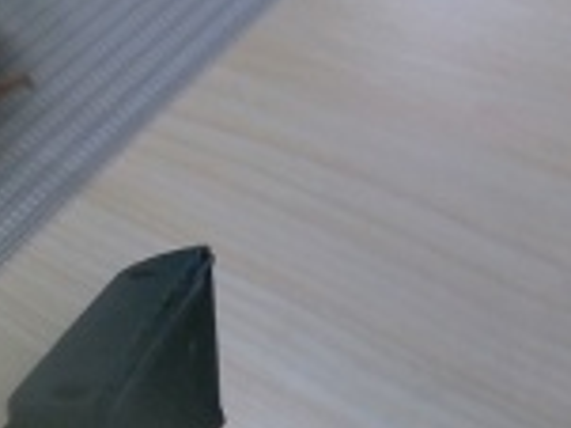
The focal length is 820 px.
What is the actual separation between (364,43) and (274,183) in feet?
0.266

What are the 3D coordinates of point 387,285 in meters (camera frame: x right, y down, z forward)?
(0.032, 0.023, 0.255)

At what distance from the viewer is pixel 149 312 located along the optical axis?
2.80 inches

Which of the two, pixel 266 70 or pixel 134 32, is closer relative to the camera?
pixel 266 70

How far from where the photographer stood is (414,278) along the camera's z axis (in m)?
0.255

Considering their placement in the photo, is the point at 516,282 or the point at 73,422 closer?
the point at 73,422

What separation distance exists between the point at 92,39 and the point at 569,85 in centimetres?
20.2

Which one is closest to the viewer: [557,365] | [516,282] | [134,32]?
[557,365]

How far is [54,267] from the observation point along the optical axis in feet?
0.940

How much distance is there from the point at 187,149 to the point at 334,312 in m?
0.096

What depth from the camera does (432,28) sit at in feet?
1.098

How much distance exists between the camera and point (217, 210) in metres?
0.290

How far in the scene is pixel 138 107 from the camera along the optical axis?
33.3 cm

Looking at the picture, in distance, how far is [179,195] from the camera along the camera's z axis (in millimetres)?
298

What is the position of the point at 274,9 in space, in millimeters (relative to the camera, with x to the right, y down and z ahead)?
(-4, -88, 361)

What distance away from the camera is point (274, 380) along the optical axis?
9.49 inches

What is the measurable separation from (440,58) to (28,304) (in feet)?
0.576

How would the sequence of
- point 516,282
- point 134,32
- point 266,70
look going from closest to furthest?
point 516,282 < point 266,70 < point 134,32

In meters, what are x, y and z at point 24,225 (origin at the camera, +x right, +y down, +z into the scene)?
(-0.090, 0.004, 0.302)

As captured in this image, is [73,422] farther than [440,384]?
No

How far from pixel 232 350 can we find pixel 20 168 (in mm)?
123

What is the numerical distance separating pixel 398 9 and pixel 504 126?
83 millimetres

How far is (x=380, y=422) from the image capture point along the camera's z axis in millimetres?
225
